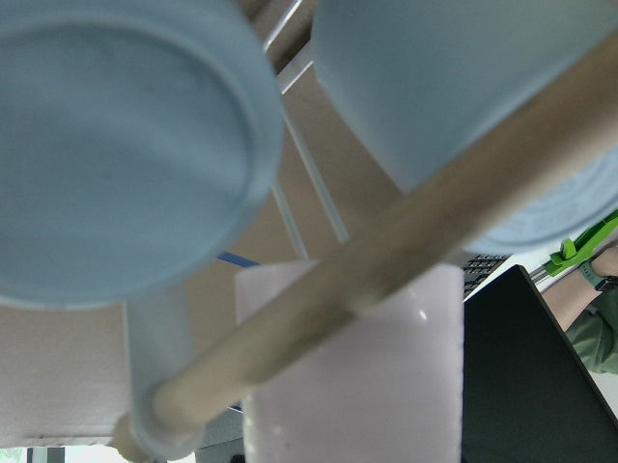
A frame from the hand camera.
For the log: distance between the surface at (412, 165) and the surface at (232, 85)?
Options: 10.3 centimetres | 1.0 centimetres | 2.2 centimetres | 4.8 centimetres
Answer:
4.8 centimetres
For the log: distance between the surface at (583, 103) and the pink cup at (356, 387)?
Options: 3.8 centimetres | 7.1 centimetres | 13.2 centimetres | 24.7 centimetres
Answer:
7.1 centimetres
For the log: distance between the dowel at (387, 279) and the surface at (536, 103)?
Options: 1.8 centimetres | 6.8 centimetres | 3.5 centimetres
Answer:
3.5 centimetres
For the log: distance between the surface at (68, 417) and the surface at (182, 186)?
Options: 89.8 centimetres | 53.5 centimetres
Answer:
53.5 centimetres
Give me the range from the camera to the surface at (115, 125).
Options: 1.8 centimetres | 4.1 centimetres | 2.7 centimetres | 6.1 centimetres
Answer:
6.1 centimetres
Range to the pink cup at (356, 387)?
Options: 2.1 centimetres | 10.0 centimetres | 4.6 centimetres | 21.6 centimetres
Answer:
10.0 centimetres
